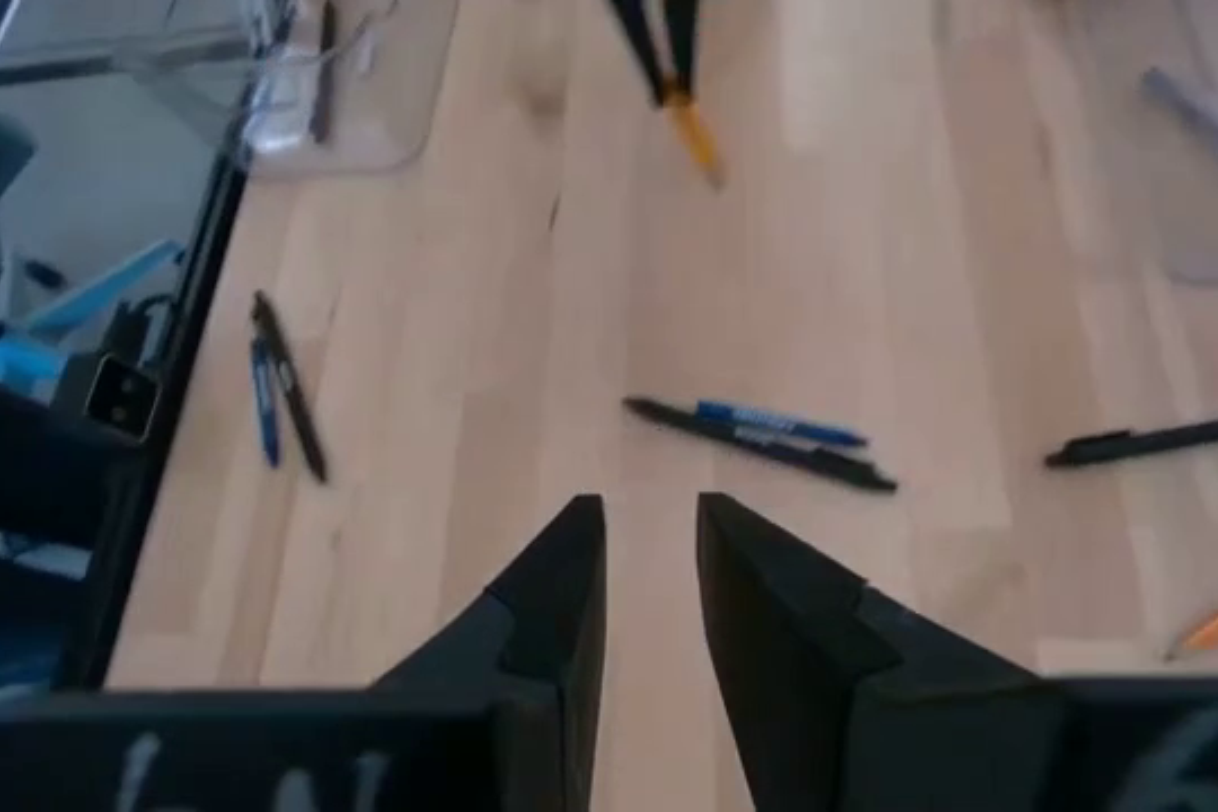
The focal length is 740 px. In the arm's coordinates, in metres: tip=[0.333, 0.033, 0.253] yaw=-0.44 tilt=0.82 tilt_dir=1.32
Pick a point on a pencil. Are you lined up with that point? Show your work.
Pencil: pixel (1205, 639)
Where the gripper would land if lowered straight down: (721, 680)
Offset right in the image ≈ 0.207 m
Offset up in the image ≈ 0.014 m
Image right, in the arm's axes = (cos(yaw), sin(yaw)) = (cos(-0.44), sin(-0.44)) = (0.905, -0.426)
Image up, in the arm's axes = (-sin(yaw), cos(yaw)) = (0.426, 0.905)
Move = offset right · image right + offset up · image up = 0.207 · (0.905, -0.426) + 0.014 · (0.426, 0.905) = (0.193, -0.076) m
New position = tip + move = (0.333, 0.033) + (0.193, -0.076) = (0.526, -0.043) m
Distance to move = √(0.193² + (-0.076)²) = 0.207 m
Lined up (within 0.02 m)? 0.207 ≥ 0.02, so no
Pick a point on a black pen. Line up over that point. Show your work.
Black pen: pixel (262, 314)
Where the gripper would land if lowered straight down: (721, 680)
Offset right in the image ≈ -0.273 m
Offset up in the image ≈ 0.220 m
Image right, in the arm's axes = (cos(yaw), sin(yaw)) = (cos(-0.44), sin(-0.44)) = (0.905, -0.426)
Image up, in the arm's axes = (-sin(yaw), cos(yaw)) = (0.426, 0.905)
Move = offset right · image right + offset up · image up = -0.273 · (0.905, -0.426) + 0.220 · (0.426, 0.905) = (-0.153, 0.315) m
New position = tip + move = (0.333, 0.033) + (-0.153, 0.315) = (0.180, 0.348) m
Distance to move = √((-0.153)² + 0.315²) = 0.350 m
Lined up already (within 0.02 m)? 0.350 ≥ 0.02, so no
